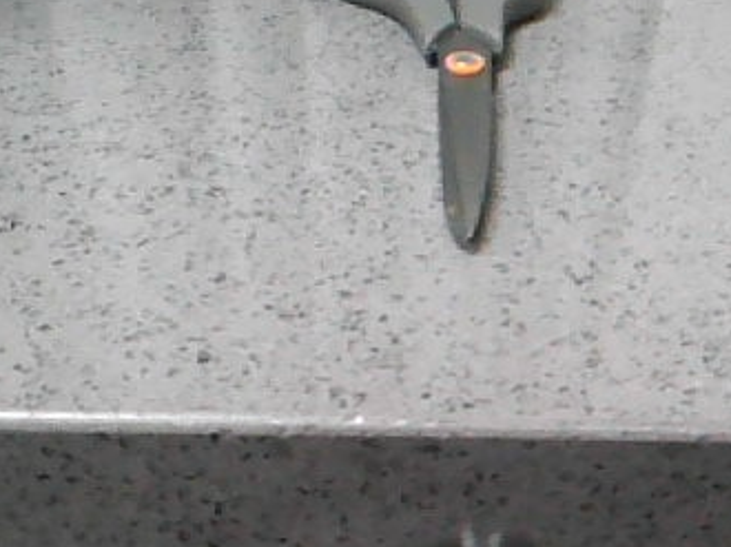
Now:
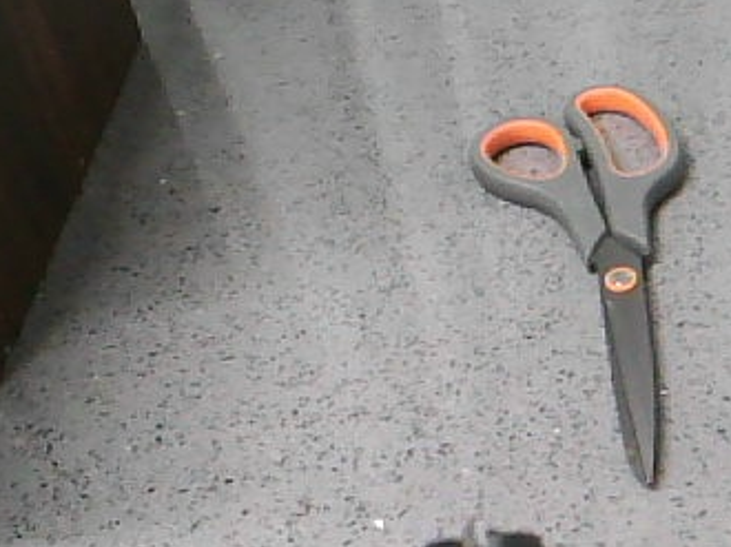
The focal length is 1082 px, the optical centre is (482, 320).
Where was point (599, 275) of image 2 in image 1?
[439, 63]
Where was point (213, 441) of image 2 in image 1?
out of view
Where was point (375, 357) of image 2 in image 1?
[147, 103]
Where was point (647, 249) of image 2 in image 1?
[499, 50]
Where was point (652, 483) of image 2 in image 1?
[472, 249]
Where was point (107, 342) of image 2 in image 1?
out of view
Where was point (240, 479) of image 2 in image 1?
out of view
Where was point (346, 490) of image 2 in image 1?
[73, 214]
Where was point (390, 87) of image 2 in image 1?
out of view
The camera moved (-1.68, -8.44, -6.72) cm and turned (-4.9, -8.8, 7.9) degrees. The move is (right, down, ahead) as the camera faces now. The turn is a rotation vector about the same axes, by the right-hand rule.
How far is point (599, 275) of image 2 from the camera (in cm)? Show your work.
In image 1: (439, 63)
Lens distortion: small
Corrected for the turn = (439, 63) rotated by (4.9, 8.8, -7.9) degrees = (564, -41)
Shift in y = -41 - 275 = -316 px
Pixels from centre = -41 - 320 = -361 px
Depth = (focal length · move down - pixels from centre · move ahead) / shift = (1082 · (-8.44) - (-361) · (-6.72)) / (-316) = (-9132.08 - 2425.92) / (-316) = -11558 / (-316) = 36.6 cm
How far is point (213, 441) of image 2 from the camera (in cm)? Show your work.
In image 1: out of view, so can't triangulate
Estimated depth ≈ 34.0 cm
